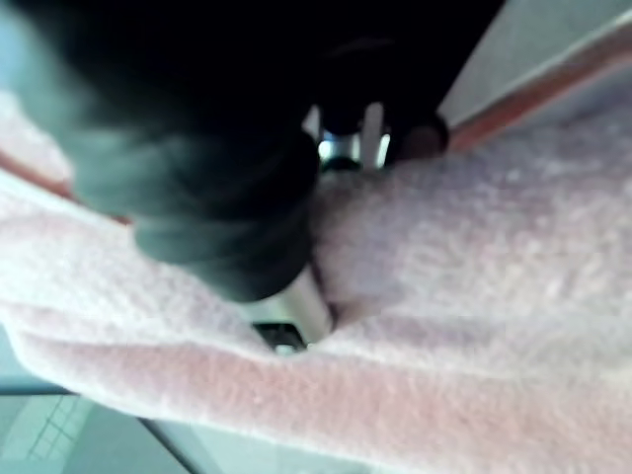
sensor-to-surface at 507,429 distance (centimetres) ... 13.5
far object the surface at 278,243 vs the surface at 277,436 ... surface at 277,436
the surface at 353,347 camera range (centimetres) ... 12.2
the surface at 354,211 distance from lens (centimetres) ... 9.3
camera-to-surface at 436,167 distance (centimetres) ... 8.8
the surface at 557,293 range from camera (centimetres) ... 8.7
